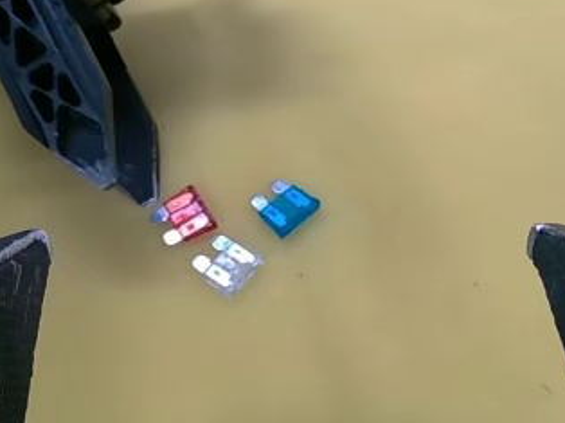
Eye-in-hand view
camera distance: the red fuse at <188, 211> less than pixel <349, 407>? no
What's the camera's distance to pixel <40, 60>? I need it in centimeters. 21.9 centimetres
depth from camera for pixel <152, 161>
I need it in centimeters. 24.3 centimetres
